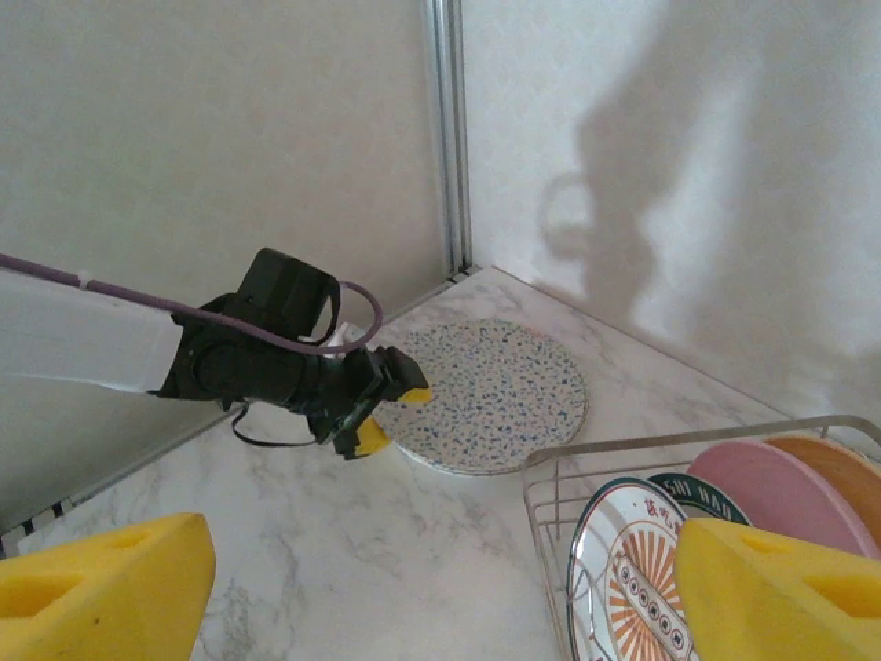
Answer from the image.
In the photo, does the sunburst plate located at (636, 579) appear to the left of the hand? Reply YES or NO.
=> NO
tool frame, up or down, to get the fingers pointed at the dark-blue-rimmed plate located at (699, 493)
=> down
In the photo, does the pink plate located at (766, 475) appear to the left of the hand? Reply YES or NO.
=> NO
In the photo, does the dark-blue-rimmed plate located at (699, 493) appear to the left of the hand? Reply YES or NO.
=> NO
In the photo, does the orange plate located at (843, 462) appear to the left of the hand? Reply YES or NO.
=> NO
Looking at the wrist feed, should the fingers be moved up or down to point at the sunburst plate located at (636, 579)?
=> down
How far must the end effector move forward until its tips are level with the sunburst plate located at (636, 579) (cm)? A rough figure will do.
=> 21
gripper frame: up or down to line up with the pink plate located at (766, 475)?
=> down
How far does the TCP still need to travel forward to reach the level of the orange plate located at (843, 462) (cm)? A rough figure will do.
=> 20
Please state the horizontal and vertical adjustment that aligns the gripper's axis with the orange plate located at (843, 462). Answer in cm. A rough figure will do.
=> 25 to the right; 14 down
